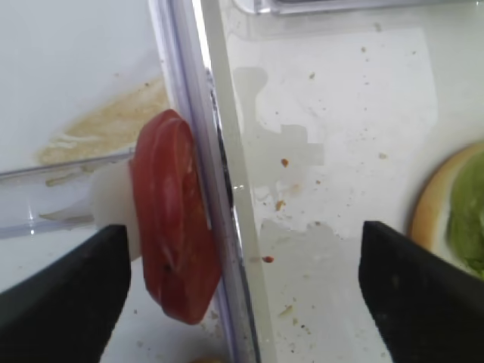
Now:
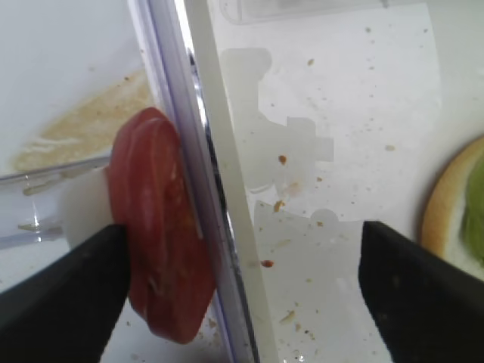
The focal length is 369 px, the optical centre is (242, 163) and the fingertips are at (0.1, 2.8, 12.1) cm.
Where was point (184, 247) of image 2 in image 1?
[196, 235]
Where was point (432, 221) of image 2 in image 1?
[420, 224]
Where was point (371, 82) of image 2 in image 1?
[366, 96]
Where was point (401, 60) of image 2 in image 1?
[394, 78]
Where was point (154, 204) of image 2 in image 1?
[174, 192]
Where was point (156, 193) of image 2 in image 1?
[177, 181]
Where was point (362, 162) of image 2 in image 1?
[357, 168]
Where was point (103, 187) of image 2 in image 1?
[127, 176]
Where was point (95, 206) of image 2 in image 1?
[120, 193]
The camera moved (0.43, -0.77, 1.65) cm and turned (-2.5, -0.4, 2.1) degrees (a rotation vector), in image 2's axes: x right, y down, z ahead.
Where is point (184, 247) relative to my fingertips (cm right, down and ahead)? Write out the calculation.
Match in image 1: (196, 235)
Lens distortion: small
Without the rotation = (196, 235) rotated by (2.5, 0.4, -2.1) degrees = (201, 220)
Parallax in y = 220 − 247 = -27 px
Pixels from centre = 220 − 163 = 57 px
Depth = (focal length × move down − pixels from centre × move ahead) / parallax = (369 × (-0.77) − 57 × 1.65) / (-27) = (-284.13 − 94.05) / (-27) = -378.18 / (-27) = 14.0 cm
Right of the camera = (x − centre x) × depth / focal length = (184 − 242) × 14.0 / 369 = -2.2 cm
Down from the camera = (y − centre y) × depth / focal length = (247 − 163) × 14.0 / 369 = 3.2 cm
Offset = (right, down, depth) − fingertips = (-2.2, 3.2, 14.0) − (0.1, 2.8, 12.1) = (-2.3, 0.4, 1.9) cm
Between the fingers? no
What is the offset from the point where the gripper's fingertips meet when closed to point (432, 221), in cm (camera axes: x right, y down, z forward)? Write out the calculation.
Match in image 1: (420, 224)
Lens distortion: small
Without the rotation = (420, 224) rotated by (2.5, 0.4, -2.1) degrees = (424, 201)
Parallax in y = 201 − 221 = -20 px
Pixels from centre = 201 − 163 = 38 px
Depth = (focal length × move down − pixels from centre × move ahead) / parallax = (369 × (-0.77) − 38 × 1.65) / (-20) = (-284.13 − 62.7) / (-20) = -346.83 / (-20) = 17.3 cm
Right of the camera ≈ 8.7 cm
Down from the camera ≈ 2.7 cm
Offset = (right, down, depth) − fingertips = (8.7, 2.7, 17.3) − (0.1, 2.8, 12.1) = (8.6, -0.1, 5.2) cm
Between the fingers? no
